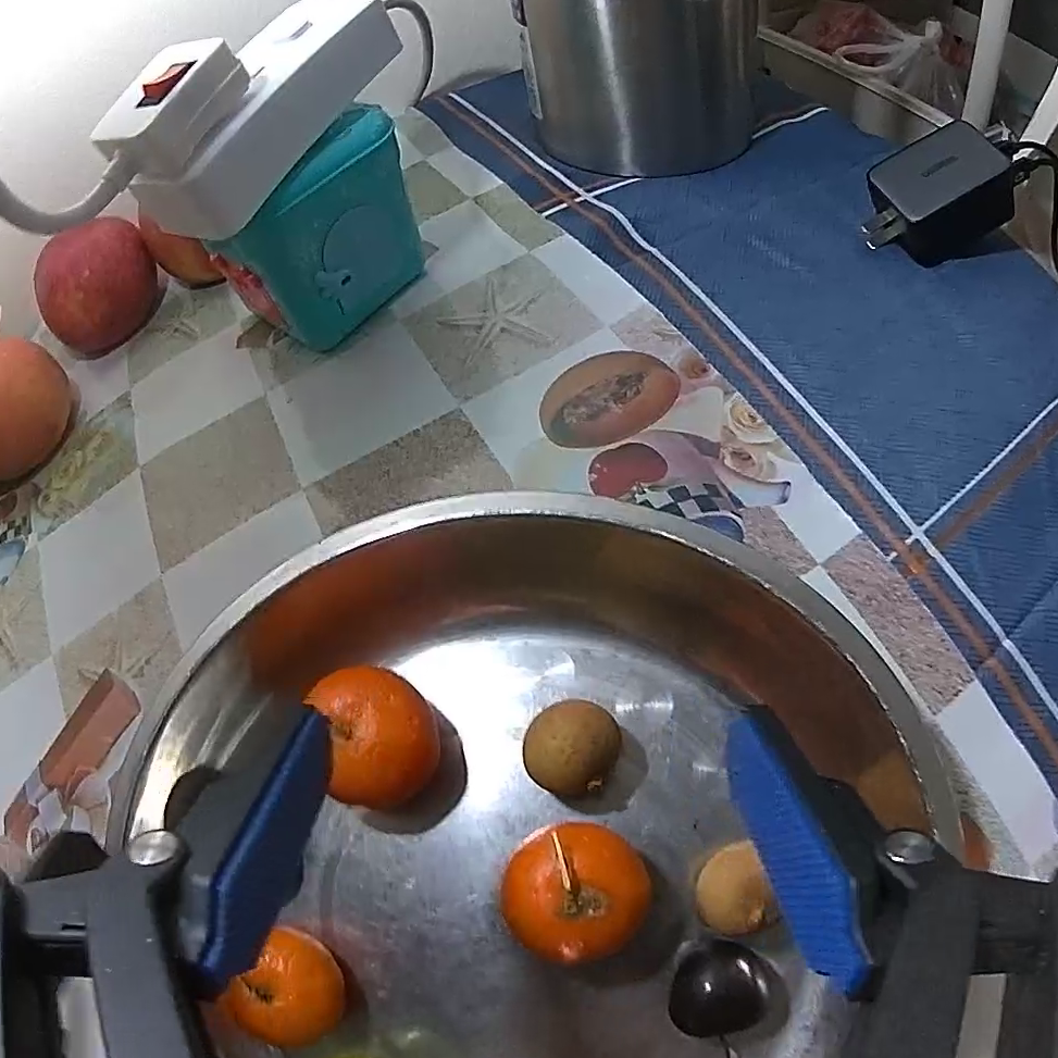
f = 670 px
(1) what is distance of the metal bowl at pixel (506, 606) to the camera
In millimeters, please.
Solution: 198 millimeters or so.
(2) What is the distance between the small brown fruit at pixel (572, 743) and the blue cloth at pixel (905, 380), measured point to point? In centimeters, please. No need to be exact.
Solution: 19 centimeters
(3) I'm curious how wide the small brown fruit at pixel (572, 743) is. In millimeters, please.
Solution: It's about 24 millimeters across.
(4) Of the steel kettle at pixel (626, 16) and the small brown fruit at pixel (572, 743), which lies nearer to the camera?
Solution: The small brown fruit is the nearer one.
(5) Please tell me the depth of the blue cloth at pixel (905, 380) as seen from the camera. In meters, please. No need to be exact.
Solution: Looks like 0.23 meters.
